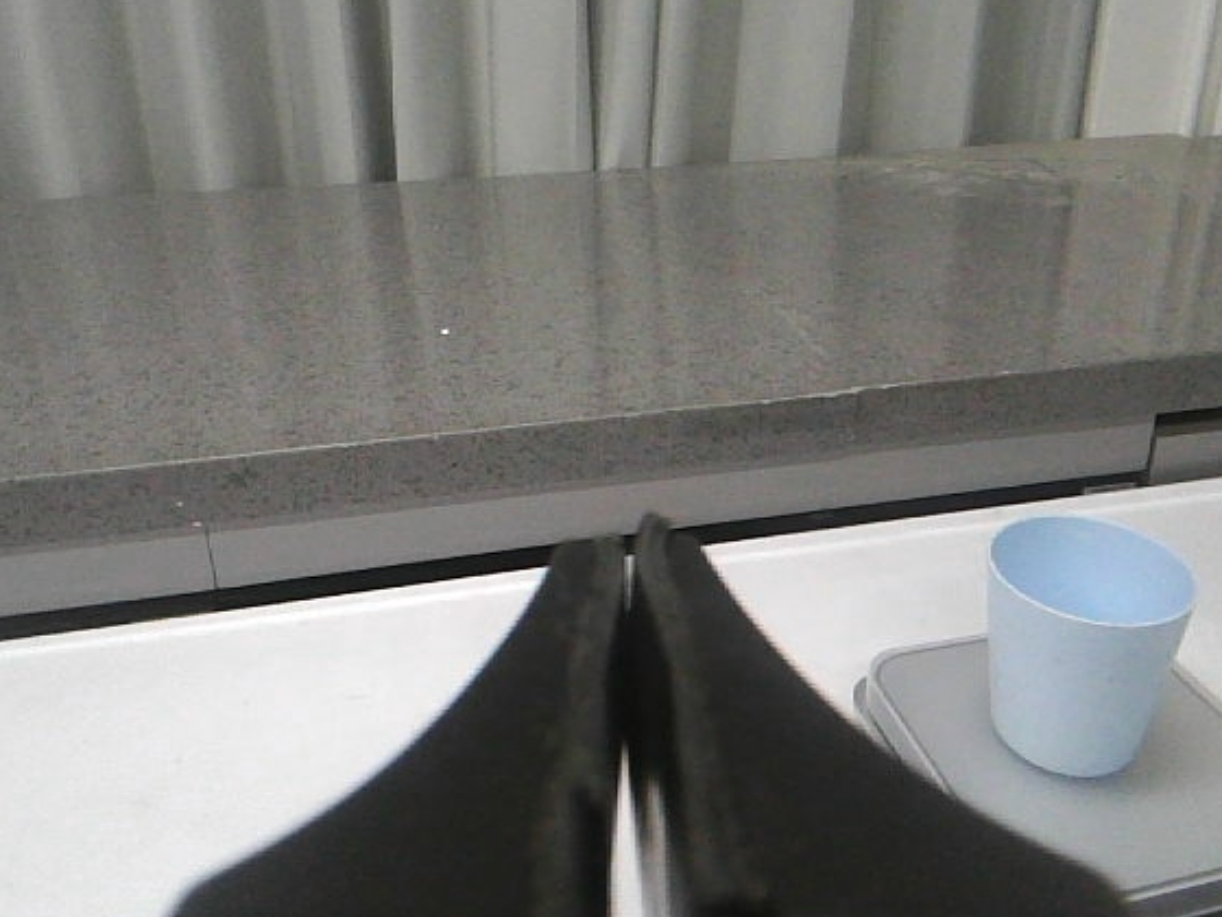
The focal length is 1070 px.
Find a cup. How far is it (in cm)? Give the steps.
Pixel: (1092, 599)
Opposite edges: (1092, 520), (1092, 776)
Size in the image = 776 − 520 = 256 px
True size ≈ 10.0 cm
Depth = focal length × true size ÷ size in the image = 1070 × 10.0 ÷ 256 = 41.8 cm
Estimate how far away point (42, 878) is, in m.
0.441
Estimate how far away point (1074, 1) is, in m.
1.247
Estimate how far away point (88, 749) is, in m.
0.508
